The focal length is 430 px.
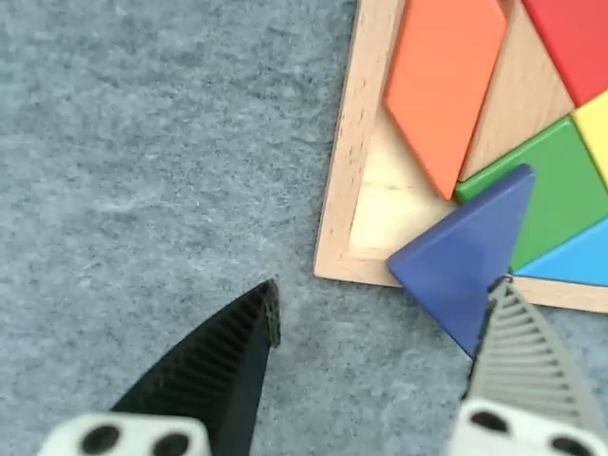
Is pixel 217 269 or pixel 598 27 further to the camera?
pixel 217 269

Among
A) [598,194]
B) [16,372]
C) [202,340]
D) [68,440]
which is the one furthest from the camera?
[16,372]

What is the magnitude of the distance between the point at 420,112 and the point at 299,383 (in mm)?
107

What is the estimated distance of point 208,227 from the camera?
5.46 inches

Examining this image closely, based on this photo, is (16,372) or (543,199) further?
(16,372)

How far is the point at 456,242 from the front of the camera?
119 millimetres

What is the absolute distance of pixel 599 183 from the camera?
123mm

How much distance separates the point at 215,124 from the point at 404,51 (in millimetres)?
56

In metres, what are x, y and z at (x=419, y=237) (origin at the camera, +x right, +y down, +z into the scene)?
(0.034, 0.003, 0.127)

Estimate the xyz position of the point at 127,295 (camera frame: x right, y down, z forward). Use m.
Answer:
(-0.060, 0.023, 0.148)

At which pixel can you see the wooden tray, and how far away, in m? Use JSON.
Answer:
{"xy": [341, 161], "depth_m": 0.121}

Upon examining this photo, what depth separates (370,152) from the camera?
5.03 inches

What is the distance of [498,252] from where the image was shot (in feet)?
0.39

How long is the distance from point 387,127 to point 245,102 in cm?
4.2

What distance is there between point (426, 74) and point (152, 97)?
0.249 ft

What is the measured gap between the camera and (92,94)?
4.83 inches

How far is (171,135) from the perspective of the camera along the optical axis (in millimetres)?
127

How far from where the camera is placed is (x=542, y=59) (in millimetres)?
111

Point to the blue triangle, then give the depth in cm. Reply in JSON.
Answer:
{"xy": [465, 251], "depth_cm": 12.0}
